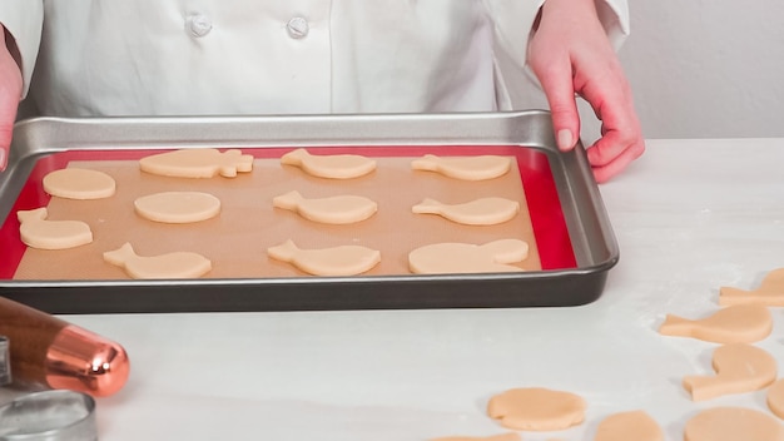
(1) How long would a straight line from point x=537, y=204 to the unbaked cookie dough located at x=724, y=325 be, in meters?
Solution: 0.25 meters
(2) Is point x=537, y=204 or is the unbaked cookie dough located at x=724, y=325 the farther one from the camera?
Solution: point x=537, y=204
(3) From this vantage point, how far off is point x=544, y=219, in meters?
Solution: 1.36 meters
(4) i need the depth for point x=3, y=102
Answer in meters.
Solution: 1.40 meters
